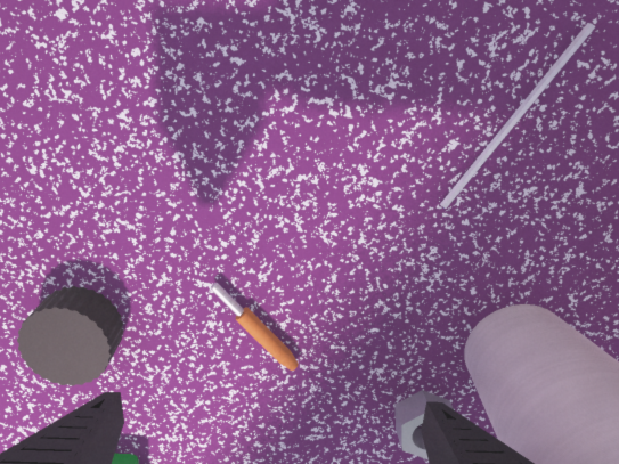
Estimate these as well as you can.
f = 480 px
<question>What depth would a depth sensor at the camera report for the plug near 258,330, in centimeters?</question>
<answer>20.4 cm</answer>
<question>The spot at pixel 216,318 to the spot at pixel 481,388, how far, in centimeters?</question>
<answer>11.4 cm</answer>
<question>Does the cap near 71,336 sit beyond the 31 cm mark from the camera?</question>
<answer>no</answer>
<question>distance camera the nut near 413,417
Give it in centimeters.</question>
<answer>21.9 cm</answer>
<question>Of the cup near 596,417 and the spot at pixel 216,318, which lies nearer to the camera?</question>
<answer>the cup near 596,417</answer>
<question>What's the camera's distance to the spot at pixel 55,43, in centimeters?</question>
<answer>16.5 cm</answer>
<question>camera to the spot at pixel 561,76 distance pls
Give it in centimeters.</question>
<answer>18.2 cm</answer>
